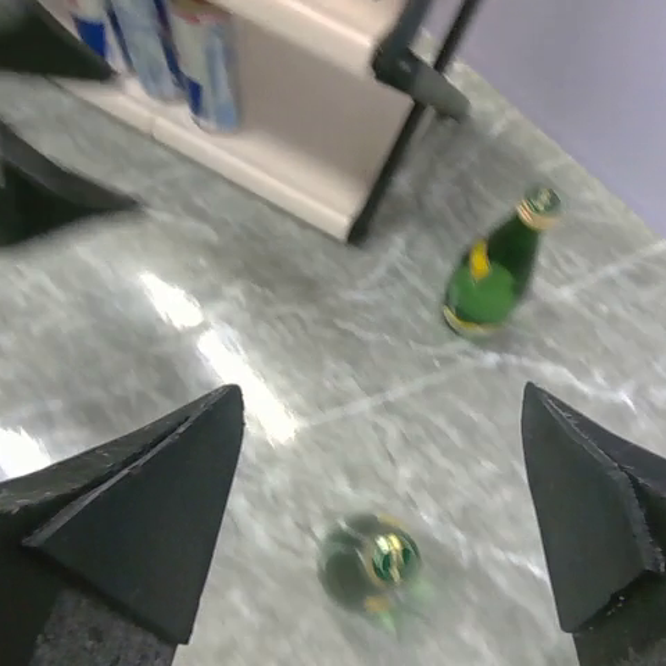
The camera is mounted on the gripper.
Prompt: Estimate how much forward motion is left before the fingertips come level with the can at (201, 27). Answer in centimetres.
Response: 39.1 cm

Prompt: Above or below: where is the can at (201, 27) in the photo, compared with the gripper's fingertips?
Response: above

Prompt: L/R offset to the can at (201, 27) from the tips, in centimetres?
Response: 15.9 cm to the left

